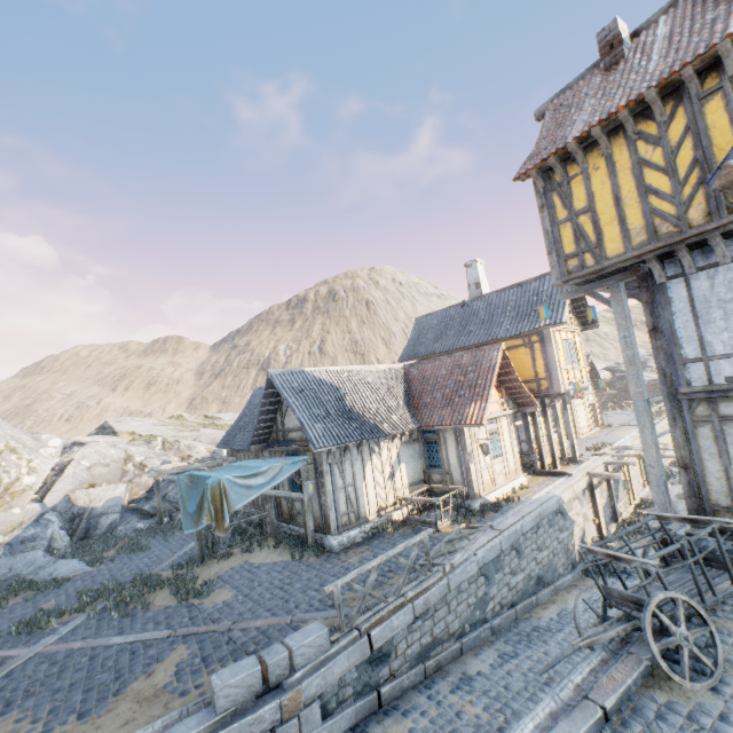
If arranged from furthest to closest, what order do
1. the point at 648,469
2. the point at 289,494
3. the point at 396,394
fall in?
1. the point at 396,394
2. the point at 289,494
3. the point at 648,469

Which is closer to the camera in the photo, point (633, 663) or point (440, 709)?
point (633, 663)

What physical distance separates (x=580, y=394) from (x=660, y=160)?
22206mm

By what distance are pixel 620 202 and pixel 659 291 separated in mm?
2122

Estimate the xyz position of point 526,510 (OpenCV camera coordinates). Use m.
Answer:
(5.69, 5.12, 13.05)

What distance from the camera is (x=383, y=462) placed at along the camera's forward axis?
14.5 meters

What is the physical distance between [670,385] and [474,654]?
8.02 m

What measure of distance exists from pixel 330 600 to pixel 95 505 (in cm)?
1650

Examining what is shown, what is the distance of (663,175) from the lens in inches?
289

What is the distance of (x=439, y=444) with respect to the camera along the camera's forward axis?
15.2m

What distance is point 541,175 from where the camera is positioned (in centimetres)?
934

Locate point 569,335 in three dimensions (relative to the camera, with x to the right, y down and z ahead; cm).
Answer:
(1040, -161, 1875)

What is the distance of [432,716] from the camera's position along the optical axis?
715cm

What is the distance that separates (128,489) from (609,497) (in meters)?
25.6

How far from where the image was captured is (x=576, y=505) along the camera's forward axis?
15719mm

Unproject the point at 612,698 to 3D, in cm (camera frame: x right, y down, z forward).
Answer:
(342, 461, 510)

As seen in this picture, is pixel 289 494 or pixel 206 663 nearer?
pixel 206 663

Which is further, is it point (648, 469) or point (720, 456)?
point (648, 469)

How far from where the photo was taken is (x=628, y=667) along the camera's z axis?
5582mm

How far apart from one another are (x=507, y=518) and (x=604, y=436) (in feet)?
59.6

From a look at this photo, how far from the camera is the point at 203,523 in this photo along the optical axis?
11.0 metres

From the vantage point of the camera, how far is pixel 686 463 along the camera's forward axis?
7.94 m

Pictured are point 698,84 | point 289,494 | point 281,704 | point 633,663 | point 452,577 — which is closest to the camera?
point 633,663
